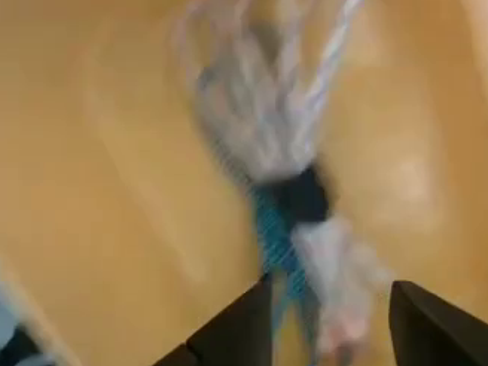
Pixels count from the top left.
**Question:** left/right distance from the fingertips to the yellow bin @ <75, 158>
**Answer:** 87 millimetres to the left

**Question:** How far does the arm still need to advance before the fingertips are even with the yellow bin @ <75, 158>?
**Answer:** 76 millimetres

